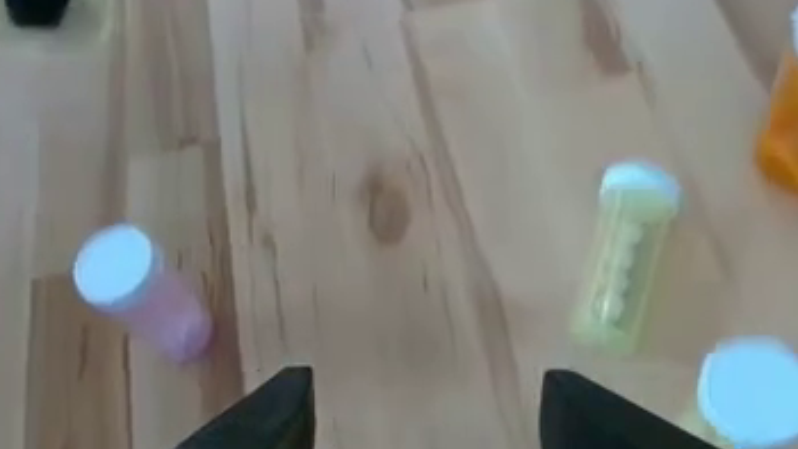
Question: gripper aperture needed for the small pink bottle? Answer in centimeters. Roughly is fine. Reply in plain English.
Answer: The small pink bottle is approximately 2 centimetres in width.

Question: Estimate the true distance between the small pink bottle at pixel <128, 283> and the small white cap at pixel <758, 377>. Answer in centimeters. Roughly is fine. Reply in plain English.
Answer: The distance of the small pink bottle at pixel <128, 283> from the small white cap at pixel <758, 377> is about 18 centimetres.

